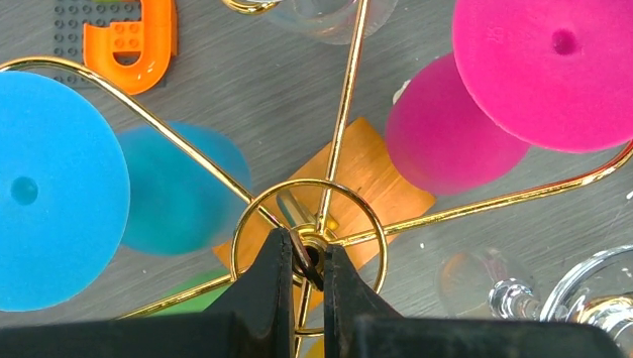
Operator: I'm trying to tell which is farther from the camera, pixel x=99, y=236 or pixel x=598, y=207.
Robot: Pixel x=598, y=207
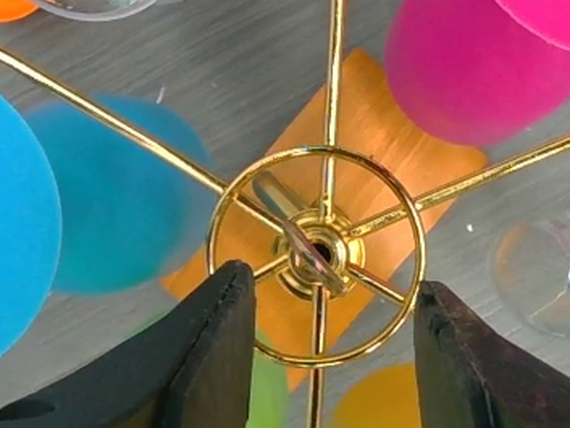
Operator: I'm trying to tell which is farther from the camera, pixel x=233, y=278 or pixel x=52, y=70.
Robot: Pixel x=52, y=70
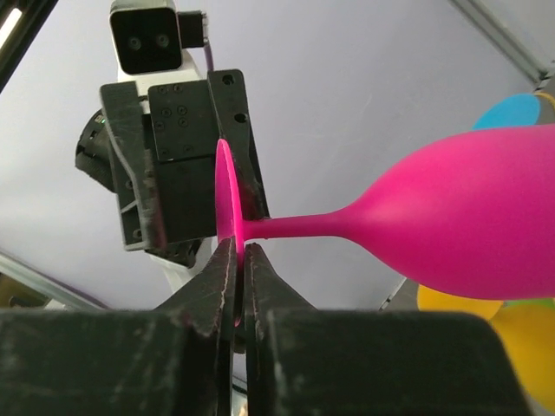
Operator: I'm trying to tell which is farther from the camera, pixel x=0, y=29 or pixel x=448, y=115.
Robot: Pixel x=0, y=29
